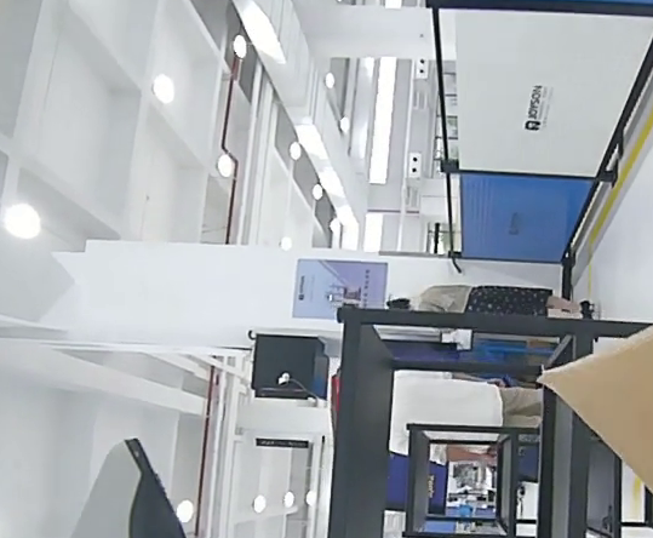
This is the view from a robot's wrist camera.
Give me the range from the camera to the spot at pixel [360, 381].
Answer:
Approximately 0.8 metres.
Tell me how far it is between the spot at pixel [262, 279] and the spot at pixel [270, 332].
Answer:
Approximately 0.3 metres.
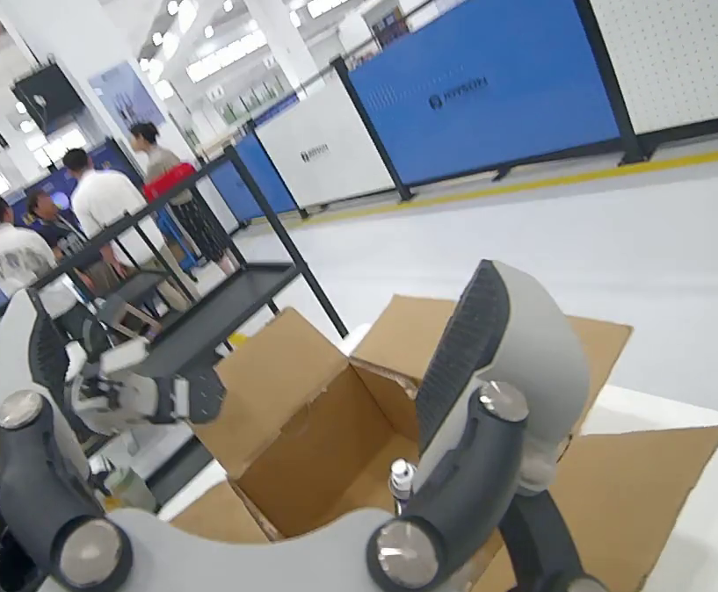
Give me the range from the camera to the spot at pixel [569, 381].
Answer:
Approximately 0.1 metres.
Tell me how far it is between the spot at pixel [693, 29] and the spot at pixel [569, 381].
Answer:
Approximately 2.4 metres.
